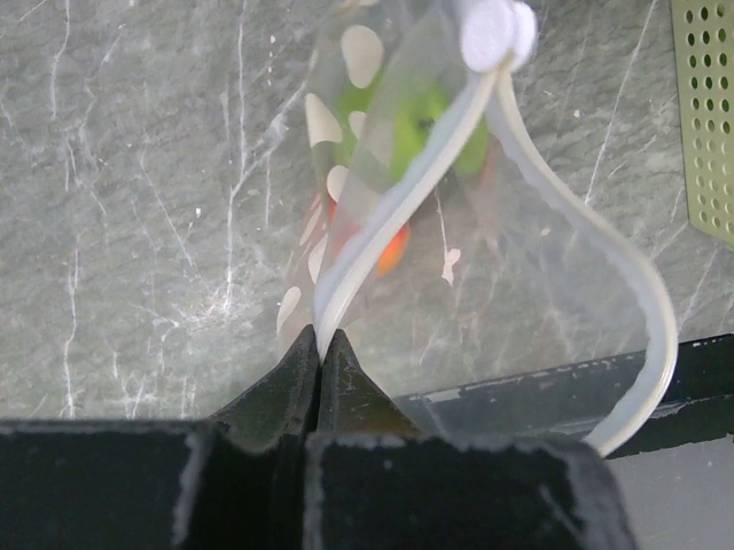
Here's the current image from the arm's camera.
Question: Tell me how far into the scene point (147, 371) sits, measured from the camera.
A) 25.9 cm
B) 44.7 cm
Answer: B) 44.7 cm

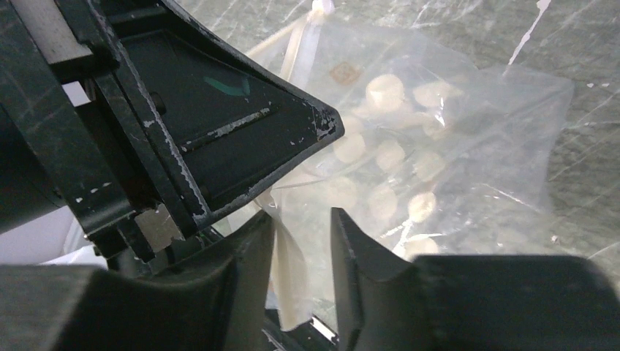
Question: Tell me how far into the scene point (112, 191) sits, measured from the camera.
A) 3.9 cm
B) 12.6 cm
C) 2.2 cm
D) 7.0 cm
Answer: D) 7.0 cm

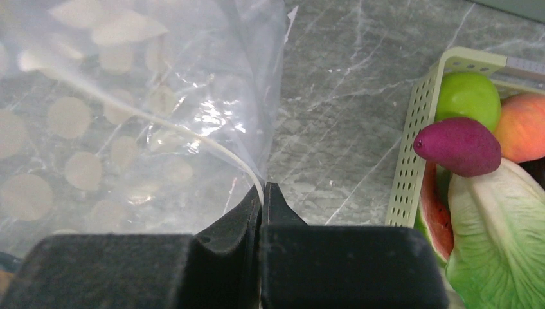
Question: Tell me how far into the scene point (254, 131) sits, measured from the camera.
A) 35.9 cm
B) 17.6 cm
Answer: A) 35.9 cm

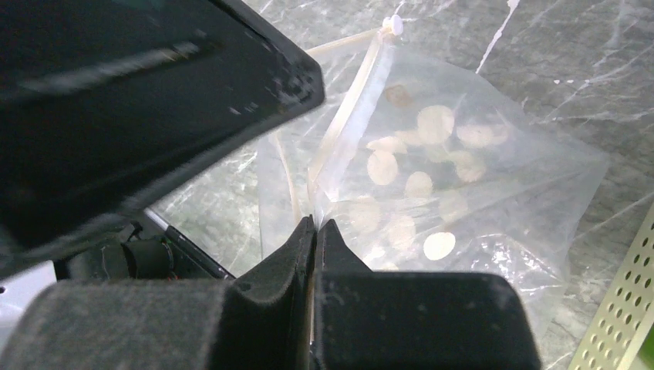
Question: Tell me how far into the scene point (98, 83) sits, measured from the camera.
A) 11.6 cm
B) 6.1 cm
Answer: B) 6.1 cm

